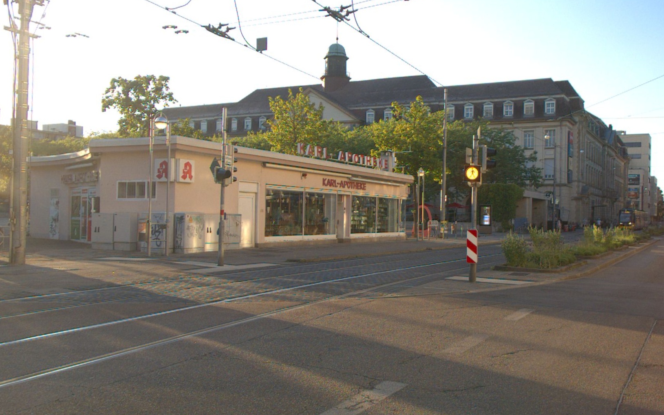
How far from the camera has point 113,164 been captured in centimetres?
2568

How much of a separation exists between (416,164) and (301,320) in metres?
40.9

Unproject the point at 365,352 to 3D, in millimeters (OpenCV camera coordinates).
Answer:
(360, 1466, 6952)

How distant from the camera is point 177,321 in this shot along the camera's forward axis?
8.62 metres

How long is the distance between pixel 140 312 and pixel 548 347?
5.60m

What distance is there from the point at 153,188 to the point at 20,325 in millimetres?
14128

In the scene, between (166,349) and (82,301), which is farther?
(82,301)

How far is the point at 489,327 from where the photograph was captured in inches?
342

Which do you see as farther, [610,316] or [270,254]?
[270,254]

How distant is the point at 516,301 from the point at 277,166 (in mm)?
19514

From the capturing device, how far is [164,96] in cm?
4494

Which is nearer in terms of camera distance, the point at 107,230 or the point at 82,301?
the point at 82,301

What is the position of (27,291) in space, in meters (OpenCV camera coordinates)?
(-5.31, 1.40, 11.72)

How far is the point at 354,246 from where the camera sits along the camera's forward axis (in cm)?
2977

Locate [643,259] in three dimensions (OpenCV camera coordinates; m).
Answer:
(11.93, 1.90, 24.74)

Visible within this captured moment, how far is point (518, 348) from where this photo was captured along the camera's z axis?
7.31m

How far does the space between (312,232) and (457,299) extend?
2134 centimetres

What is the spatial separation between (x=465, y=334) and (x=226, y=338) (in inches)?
115

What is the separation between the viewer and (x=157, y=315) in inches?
358

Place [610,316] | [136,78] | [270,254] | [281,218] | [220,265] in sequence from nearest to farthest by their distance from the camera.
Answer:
1. [610,316]
2. [220,265]
3. [270,254]
4. [281,218]
5. [136,78]

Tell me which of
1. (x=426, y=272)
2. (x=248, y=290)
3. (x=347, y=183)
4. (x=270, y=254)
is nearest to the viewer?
(x=248, y=290)

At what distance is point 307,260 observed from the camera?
21.0m

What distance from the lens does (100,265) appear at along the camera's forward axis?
16.9 meters
